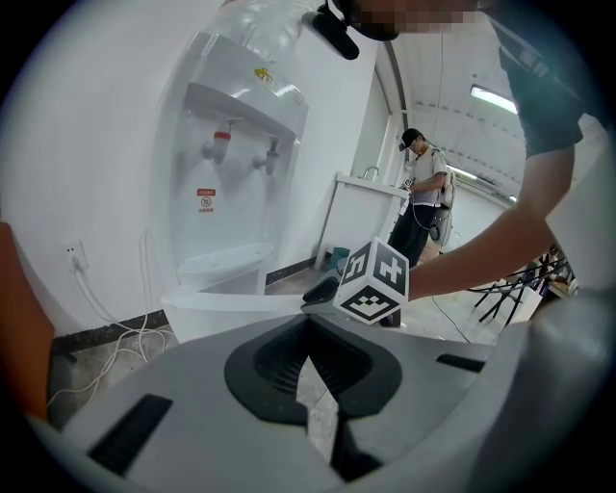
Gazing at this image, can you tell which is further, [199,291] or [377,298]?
[199,291]

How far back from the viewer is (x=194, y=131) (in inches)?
6.30

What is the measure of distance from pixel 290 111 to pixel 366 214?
2.783 ft

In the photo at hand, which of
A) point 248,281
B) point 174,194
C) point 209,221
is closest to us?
point 174,194

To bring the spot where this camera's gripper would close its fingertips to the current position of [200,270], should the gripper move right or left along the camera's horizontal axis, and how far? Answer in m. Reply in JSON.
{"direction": "left", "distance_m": 0.195}

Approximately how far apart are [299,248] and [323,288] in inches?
29.42

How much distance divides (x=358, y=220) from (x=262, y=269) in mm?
794

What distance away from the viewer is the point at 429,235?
1152 mm

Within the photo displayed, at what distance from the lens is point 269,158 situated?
0.847ft

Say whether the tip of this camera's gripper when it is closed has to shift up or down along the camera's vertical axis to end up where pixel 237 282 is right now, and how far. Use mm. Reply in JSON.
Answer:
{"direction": "down", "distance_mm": 65}

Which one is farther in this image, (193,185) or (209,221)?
(209,221)

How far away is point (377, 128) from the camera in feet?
5.350

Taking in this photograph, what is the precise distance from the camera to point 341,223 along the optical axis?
1.073 meters

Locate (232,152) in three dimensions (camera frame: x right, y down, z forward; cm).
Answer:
(-13.8, -16.9, 23.0)

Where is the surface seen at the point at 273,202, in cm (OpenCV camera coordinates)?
(-8.2, -10.1, 35.7)

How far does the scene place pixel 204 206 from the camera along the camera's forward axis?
0.229 meters

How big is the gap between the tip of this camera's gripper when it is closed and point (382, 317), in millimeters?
108

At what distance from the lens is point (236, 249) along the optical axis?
31.7cm

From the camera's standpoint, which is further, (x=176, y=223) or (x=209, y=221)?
(x=209, y=221)

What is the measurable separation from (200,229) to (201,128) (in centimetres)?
17.6

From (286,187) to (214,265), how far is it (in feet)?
0.798

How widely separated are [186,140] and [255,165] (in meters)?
0.147

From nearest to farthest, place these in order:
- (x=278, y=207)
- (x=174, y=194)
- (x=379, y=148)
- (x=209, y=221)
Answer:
1. (x=174, y=194)
2. (x=209, y=221)
3. (x=278, y=207)
4. (x=379, y=148)

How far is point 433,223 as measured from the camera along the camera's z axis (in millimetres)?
1050

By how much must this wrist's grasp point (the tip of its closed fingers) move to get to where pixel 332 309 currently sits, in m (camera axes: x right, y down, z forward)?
(0.034, 0.054, 0.109)

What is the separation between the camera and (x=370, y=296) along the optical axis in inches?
5.70

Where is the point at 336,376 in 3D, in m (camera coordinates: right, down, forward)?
(0.019, 0.083, 0.070)
